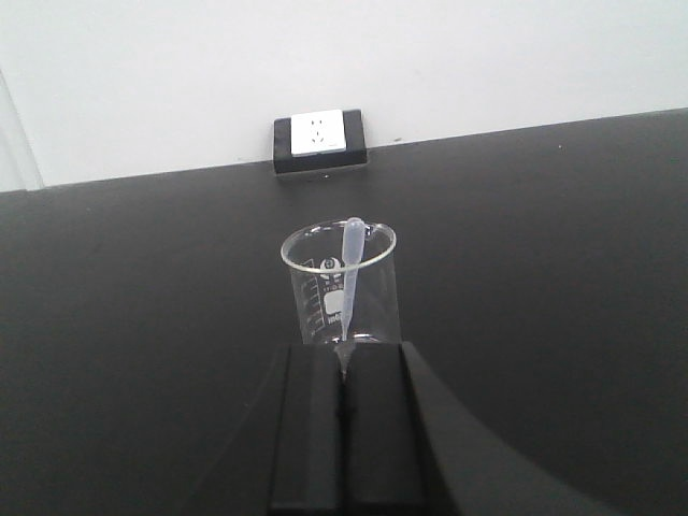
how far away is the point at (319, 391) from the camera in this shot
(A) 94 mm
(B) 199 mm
(A) 94 mm

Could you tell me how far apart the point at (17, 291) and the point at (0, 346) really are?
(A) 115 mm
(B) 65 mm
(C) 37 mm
(A) 115 mm

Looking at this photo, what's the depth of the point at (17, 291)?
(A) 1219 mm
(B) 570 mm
(B) 570 mm

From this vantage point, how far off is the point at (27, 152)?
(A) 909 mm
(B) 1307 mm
(A) 909 mm

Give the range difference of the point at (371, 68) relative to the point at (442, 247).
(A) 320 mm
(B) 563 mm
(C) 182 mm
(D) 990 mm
(A) 320 mm

